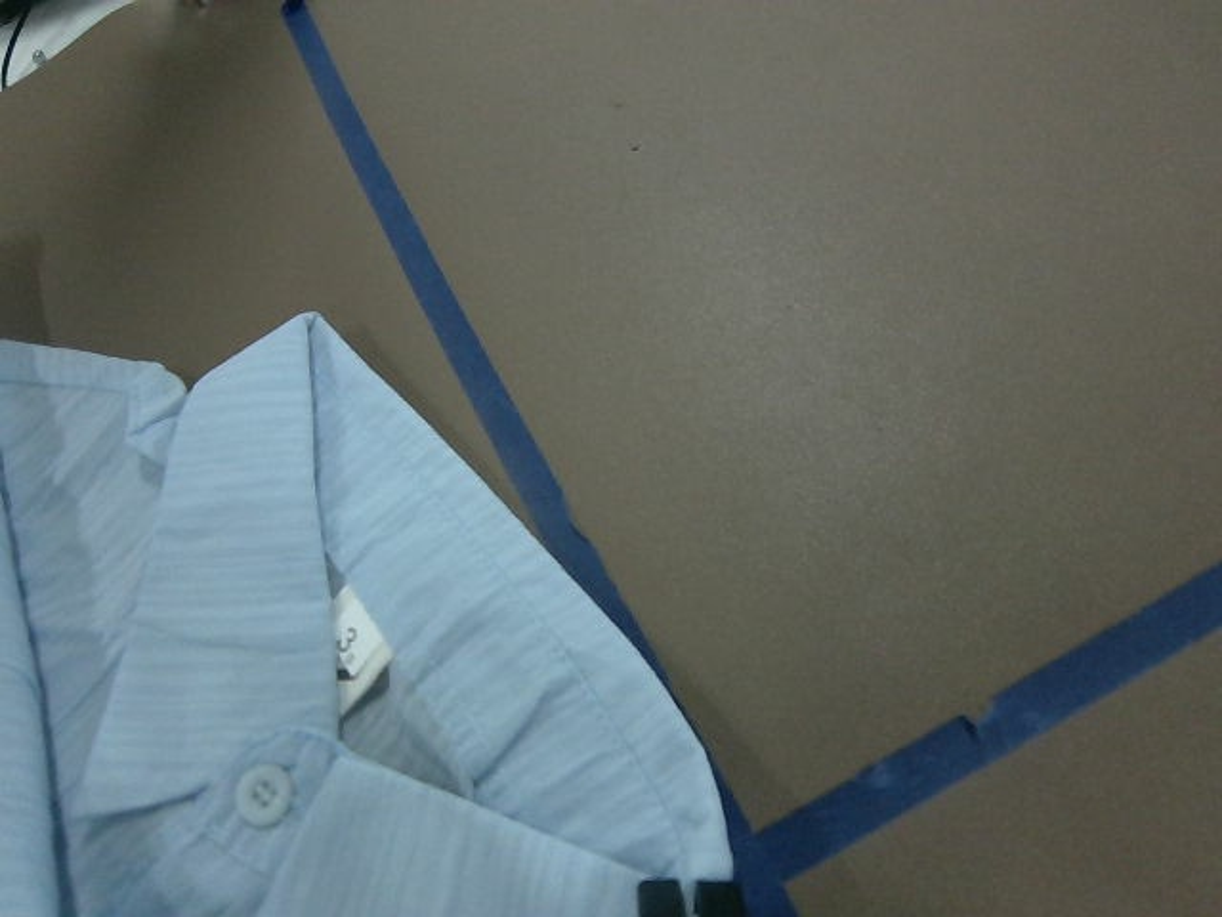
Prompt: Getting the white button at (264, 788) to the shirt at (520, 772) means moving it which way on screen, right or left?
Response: right

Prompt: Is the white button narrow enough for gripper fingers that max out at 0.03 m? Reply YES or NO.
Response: YES

